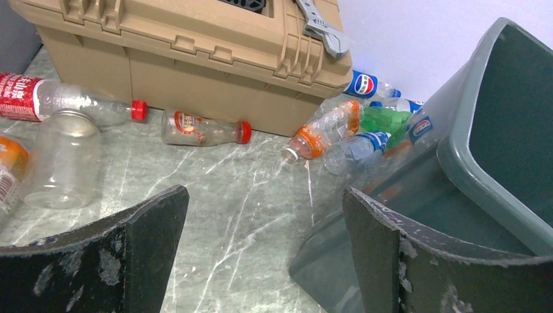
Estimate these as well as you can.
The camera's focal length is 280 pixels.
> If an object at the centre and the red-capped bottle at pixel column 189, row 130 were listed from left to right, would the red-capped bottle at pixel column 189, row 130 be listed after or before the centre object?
Before
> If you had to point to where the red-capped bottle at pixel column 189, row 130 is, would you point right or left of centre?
Left
